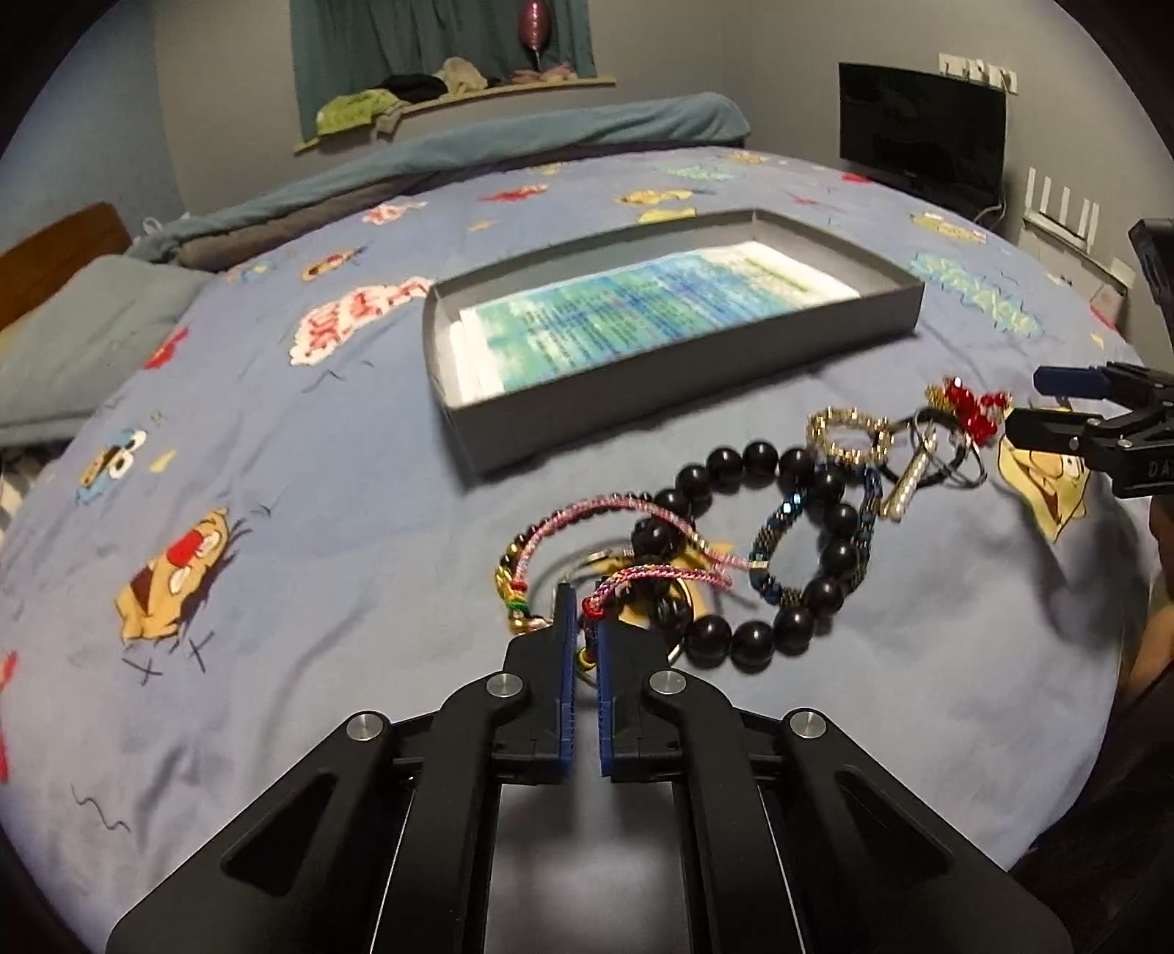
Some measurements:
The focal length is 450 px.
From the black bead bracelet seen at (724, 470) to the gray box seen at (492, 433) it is 9 centimetres.
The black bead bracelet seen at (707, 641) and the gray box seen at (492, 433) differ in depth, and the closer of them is the black bead bracelet.
